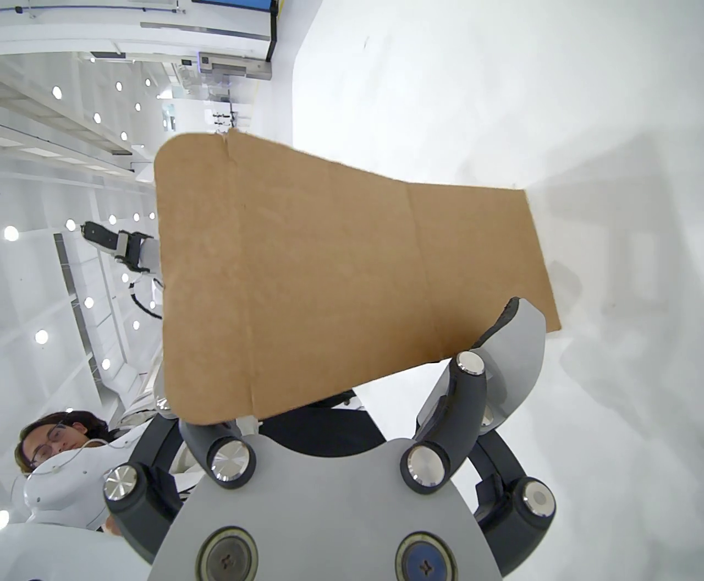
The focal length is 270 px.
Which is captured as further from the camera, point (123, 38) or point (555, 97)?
point (123, 38)

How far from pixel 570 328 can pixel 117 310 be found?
5.70 metres

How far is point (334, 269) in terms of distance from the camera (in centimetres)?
9.1

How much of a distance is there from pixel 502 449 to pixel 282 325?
84mm

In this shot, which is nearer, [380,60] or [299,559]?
[299,559]

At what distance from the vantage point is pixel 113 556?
0.30m

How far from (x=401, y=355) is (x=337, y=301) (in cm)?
3.2

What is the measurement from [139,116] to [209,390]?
6262mm

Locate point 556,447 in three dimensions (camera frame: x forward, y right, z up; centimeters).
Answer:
(13.3, 12.2, -8.6)

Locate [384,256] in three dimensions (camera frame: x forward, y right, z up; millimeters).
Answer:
(101, 19, 11)

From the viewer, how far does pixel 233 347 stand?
0.242ft

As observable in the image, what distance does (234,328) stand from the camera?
7.8 cm

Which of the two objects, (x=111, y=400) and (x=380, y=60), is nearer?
(x=380, y=60)

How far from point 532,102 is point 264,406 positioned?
18.9 centimetres

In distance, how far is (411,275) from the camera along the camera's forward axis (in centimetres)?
10.4

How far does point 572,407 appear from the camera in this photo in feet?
0.41

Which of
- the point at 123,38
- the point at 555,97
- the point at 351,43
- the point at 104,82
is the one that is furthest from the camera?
the point at 104,82

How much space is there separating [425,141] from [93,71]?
5885 millimetres

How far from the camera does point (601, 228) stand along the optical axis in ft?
0.35

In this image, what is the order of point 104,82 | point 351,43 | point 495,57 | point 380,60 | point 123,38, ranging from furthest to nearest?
point 104,82, point 123,38, point 351,43, point 380,60, point 495,57

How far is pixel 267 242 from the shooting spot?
85 millimetres

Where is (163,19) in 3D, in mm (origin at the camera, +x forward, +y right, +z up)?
(2937, -2010, 3230)

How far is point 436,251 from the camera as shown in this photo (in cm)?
11.1
